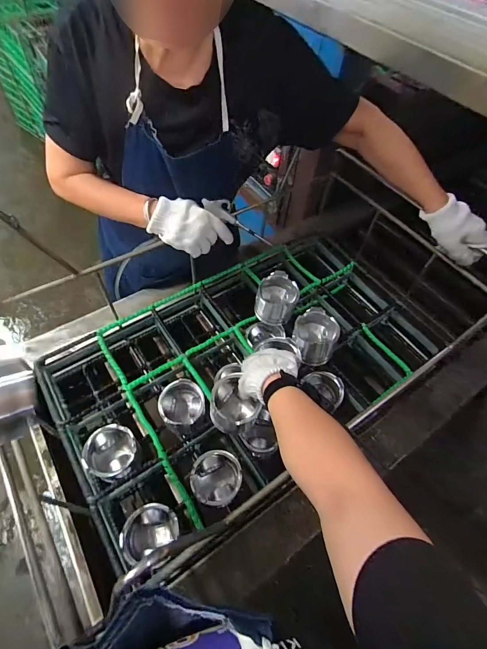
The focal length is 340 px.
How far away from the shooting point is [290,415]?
46.3 centimetres

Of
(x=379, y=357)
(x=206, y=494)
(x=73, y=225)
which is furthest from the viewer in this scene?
(x=73, y=225)

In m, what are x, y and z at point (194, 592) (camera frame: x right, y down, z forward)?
(-0.081, 0.439, 0.551)

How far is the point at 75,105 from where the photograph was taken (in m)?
0.56

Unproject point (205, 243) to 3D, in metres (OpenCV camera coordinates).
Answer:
(-0.080, -0.170, 0.703)

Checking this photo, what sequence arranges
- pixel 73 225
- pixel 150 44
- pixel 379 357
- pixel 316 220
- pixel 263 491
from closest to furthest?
pixel 263 491
pixel 150 44
pixel 379 357
pixel 316 220
pixel 73 225

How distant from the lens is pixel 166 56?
0.53 meters

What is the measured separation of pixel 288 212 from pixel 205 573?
103.7 centimetres

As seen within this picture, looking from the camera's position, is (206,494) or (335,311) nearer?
(206,494)

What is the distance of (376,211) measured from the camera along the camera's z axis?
0.84 m

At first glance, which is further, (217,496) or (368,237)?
(368,237)

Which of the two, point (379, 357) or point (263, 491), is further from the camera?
point (379, 357)

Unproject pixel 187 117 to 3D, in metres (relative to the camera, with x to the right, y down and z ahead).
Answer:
(-0.098, -0.365, 0.594)

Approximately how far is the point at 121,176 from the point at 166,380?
445 mm

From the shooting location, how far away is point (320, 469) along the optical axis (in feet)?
1.31

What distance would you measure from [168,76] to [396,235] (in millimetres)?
601

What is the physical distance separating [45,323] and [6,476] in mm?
1585

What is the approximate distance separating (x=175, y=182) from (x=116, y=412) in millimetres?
506

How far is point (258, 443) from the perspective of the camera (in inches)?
26.10

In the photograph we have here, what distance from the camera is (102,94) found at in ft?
1.78

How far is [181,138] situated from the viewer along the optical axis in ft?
2.01

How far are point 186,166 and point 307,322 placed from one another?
398 mm

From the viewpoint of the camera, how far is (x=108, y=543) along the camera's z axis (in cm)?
53.2
